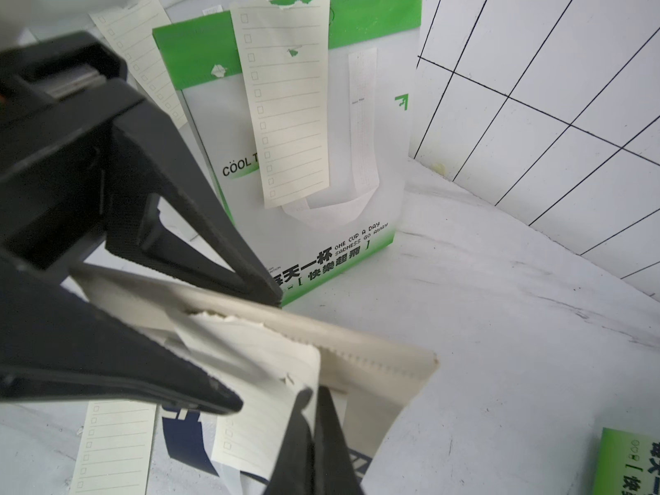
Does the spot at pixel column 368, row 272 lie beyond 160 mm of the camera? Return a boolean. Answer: true
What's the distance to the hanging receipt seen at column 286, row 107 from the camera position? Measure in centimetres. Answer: 21.0 cm
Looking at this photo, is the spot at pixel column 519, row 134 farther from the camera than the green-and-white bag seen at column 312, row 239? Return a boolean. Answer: true
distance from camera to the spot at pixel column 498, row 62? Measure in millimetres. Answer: 362 mm
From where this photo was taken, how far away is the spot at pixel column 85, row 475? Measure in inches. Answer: 9.8 in
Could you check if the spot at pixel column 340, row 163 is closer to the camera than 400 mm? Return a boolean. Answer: true
